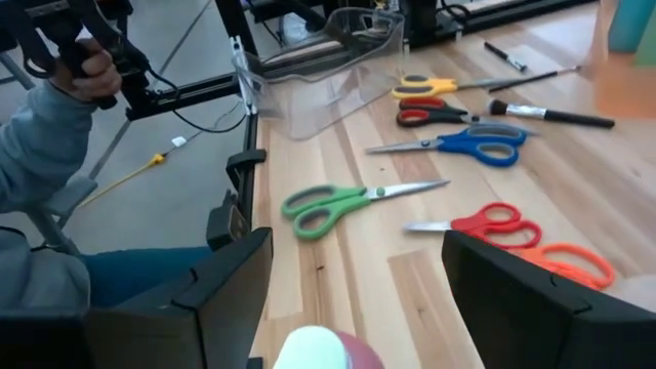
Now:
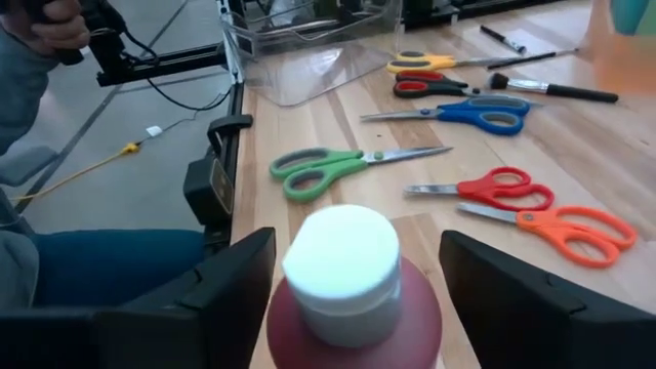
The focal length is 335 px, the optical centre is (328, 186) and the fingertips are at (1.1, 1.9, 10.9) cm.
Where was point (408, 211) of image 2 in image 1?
[405, 249]
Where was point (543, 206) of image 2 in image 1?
[531, 243]
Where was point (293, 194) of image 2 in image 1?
[302, 233]
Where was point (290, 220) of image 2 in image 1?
[301, 260]
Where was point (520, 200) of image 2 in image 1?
[510, 236]
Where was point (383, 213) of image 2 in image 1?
[382, 251]
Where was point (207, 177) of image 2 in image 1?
[226, 225]
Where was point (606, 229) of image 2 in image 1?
[588, 267]
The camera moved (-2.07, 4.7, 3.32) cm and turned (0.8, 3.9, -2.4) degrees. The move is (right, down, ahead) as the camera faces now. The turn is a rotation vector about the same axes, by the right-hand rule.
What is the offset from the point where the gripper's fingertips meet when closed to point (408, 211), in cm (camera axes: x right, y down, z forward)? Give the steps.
Match in image 1: (405, 249)
Lens distortion: small
Corrected for the turn = (405, 249) rotated by (-0.8, -3.9, 2.4) degrees = (379, 256)
Disparity in y = 256 - 211 = 45 px
Pixels from centre = 256 - 186 = 70 px
Depth = (focal length * move down - pixels from centre * move ahead) / disparity = (335 * 4.7 - 70 * 3.32) / 45 = (1574.5 - 232.4) / 45 = 1342.1 / 45 = 29.8 cm
Right of the camera = (x - centre x) * depth / focal length = (408 - 328) * 29.8 / 335 = 7.1 cm
Down from the camera = (y - centre y) * depth / focal length = (211 - 186) * 29.8 / 335 = 2.2 cm
From the fingertips = (right, down, depth) - fingertips = (7.1, 2.2, 29.8) - (1.1, 1.9, 10.9) = (6.0, 0.3, 18.9) cm
If I closed now, would that point be between the fingertips? no
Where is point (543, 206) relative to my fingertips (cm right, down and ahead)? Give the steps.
Match in image 1: (531, 243)
Lens distortion: small
Corrected for the turn = (531, 243) rotated by (-0.8, -3.9, 2.4) degrees = (499, 253)
Disparity in y = 253 - 206 = 47 px
Pixels from centre = 253 - 186 = 67 px
Depth = (focal length * move down - pixels from centre * move ahead) / disparity = (335 * 4.7 - 67 * 3.32) / 47 = (1574.5 - 222.44) / 47 = 1352.06 / 47 = 28.8 cm
Right of the camera ~ 18.8 cm
Down from the camera ~ 1.7 cm
From the fingertips = (right, down, depth) - fingertips = (18.8, 1.7, 28.8) - (1.1, 1.9, 10.9) = (17.7, -0.2, 17.9) cm
If I closed now, would that point be between the fingertips? no
